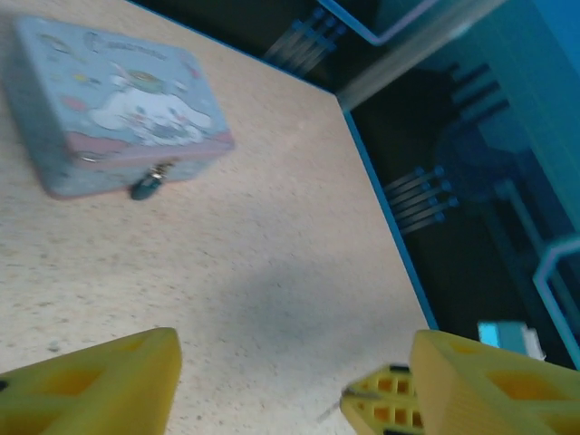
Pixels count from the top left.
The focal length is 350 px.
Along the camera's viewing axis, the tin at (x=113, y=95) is 0.298 meters out.
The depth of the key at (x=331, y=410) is 0.433 meters.
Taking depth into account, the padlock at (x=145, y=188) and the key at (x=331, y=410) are 0.340 meters apart.
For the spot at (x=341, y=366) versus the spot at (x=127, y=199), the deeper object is the spot at (x=341, y=366).
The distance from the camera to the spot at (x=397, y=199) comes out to 0.832 meters.
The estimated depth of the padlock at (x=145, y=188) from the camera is 0.346 meters.
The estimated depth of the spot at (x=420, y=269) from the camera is 0.795 meters.
